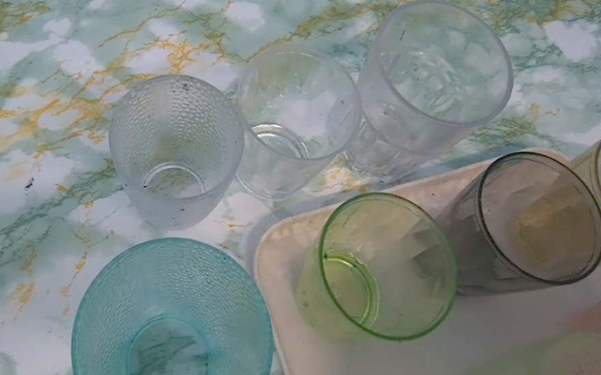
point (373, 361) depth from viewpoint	30.5 cm.
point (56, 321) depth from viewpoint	25.6 cm.
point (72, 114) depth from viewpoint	31.3 cm.
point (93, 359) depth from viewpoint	17.2 cm.
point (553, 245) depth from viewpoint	31.9 cm.
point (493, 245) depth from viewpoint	27.0 cm.
